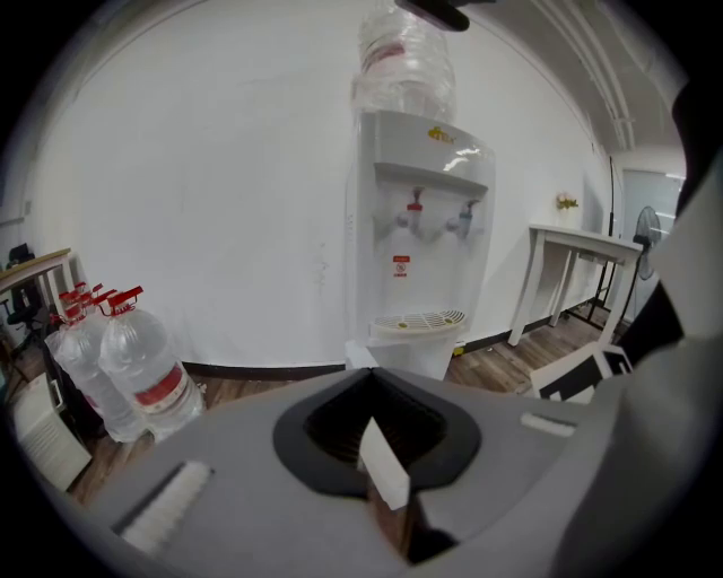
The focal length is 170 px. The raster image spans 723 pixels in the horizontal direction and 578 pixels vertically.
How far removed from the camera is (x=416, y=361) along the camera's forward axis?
0.445 metres

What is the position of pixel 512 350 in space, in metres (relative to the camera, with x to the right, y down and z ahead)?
(0.892, 0.386, 0.790)

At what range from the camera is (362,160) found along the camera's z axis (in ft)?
0.744

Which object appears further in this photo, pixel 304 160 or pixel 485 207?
pixel 304 160

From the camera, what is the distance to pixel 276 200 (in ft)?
1.480

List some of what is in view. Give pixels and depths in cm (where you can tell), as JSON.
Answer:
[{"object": "white wall", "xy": [227, 171], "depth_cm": 38.5}, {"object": "water dispenser", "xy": [418, 250]}, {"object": "white table", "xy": [571, 238]}]

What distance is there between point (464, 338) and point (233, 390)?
110.8 cm

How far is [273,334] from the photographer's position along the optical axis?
58.6 centimetres

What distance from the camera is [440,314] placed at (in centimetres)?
35.5

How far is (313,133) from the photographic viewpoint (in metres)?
0.403

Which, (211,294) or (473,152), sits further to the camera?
(211,294)

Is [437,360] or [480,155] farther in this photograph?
[437,360]

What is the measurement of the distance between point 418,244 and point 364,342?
220 mm

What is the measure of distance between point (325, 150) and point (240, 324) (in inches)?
26.20

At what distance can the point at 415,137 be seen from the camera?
0.221 metres

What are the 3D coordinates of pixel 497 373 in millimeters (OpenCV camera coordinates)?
(670, 434, 664)

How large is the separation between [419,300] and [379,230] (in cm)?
16.7

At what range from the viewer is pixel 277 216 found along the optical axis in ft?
1.532
